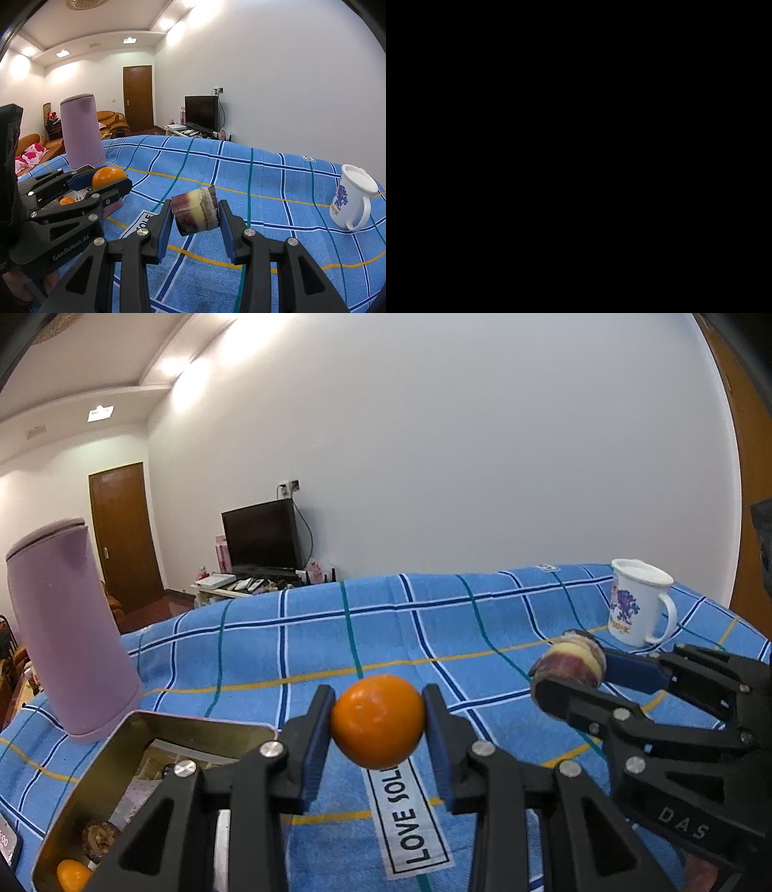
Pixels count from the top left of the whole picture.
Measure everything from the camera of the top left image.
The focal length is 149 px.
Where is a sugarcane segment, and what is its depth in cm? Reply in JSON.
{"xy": [196, 212], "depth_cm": 10.3}
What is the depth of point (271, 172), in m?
0.29
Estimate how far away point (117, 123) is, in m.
3.18
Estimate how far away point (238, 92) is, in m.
1.45
